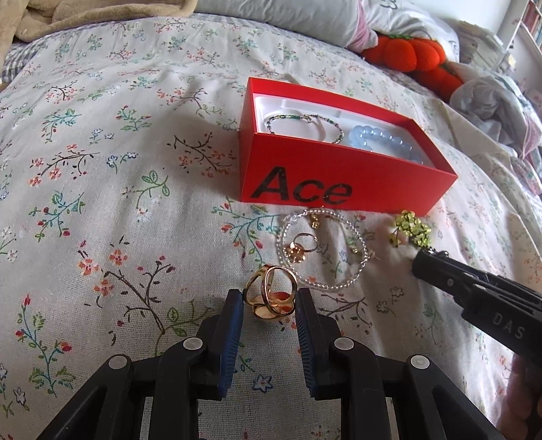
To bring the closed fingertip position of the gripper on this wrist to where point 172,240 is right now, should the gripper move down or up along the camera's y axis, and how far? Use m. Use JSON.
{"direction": "up", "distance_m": 0.027}

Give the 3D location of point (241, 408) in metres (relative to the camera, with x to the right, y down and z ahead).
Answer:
(-0.014, 0.081, 0.090)

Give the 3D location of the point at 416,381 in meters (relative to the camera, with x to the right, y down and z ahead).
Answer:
(0.042, 0.045, 0.053)

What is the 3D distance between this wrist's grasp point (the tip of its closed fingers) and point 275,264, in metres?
0.024

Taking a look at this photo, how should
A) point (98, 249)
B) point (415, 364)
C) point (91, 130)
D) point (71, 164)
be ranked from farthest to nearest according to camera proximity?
1. point (91, 130)
2. point (71, 164)
3. point (98, 249)
4. point (415, 364)

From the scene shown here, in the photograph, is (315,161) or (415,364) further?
(315,161)

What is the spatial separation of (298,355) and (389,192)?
139mm

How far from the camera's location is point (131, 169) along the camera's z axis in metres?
0.155

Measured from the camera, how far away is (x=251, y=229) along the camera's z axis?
0.160 m

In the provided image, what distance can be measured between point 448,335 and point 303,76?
45.3 cm

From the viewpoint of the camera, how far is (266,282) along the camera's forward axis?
0.422 feet

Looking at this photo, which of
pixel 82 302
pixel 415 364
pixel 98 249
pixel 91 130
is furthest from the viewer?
pixel 91 130

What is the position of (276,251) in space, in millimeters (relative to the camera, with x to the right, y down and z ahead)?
(3, 15, 156)

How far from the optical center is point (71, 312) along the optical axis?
0.296 feet

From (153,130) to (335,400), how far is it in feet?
0.759

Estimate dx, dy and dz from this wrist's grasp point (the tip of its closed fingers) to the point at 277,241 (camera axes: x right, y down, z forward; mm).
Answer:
(4, -26, 31)

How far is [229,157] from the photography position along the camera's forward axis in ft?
0.653

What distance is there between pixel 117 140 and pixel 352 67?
0.484 metres

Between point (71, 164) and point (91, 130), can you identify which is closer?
point (71, 164)

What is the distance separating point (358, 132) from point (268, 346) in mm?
177

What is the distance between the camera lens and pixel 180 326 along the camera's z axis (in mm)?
109

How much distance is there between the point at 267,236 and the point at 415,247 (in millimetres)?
126

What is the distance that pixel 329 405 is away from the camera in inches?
3.90

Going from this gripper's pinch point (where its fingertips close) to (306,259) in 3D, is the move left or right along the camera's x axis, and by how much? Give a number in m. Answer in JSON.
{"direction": "right", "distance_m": 0.023}

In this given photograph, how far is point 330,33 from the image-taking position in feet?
1.907

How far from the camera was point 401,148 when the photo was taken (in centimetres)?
20.2

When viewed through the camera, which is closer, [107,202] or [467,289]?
[467,289]
